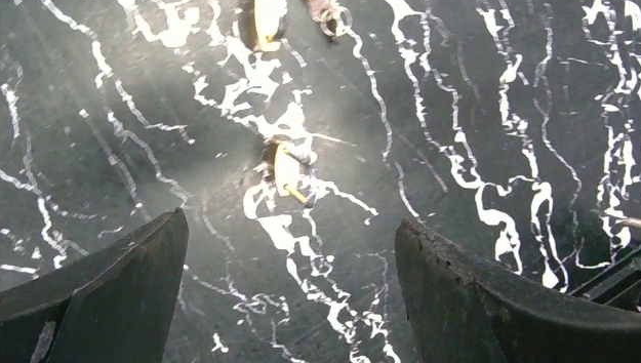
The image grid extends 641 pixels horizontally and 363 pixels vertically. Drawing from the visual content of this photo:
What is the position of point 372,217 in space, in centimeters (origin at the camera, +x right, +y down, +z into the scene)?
(3.5, 2.4, 30.5)

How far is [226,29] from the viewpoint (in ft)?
0.805

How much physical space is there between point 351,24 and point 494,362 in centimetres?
22.9

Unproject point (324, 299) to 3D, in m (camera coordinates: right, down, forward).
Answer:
(0.002, 0.081, 0.306)

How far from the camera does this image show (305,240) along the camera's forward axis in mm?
291

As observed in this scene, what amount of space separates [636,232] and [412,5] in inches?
11.34

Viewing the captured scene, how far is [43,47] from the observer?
21.7cm

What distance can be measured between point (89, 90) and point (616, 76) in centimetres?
37.2

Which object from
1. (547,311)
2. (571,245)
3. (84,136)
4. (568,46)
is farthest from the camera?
(571,245)

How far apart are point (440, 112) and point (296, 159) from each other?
110mm

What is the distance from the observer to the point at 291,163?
25.0 cm

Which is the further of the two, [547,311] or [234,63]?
[234,63]

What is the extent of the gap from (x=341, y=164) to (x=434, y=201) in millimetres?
78

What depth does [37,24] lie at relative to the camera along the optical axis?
21.4 cm

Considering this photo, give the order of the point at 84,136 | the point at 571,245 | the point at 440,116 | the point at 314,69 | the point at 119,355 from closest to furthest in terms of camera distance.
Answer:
the point at 119,355 → the point at 84,136 → the point at 314,69 → the point at 440,116 → the point at 571,245

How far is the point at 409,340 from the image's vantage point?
0.339 m

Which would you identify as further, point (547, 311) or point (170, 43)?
point (170, 43)

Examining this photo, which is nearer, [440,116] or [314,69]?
[314,69]

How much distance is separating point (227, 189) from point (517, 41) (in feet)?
0.731

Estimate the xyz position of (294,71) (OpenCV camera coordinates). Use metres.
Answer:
(-0.016, -0.066, 0.264)

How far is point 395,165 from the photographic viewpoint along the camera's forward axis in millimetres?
301

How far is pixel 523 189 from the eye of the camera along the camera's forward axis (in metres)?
0.343

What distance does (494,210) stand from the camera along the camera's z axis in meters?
0.338
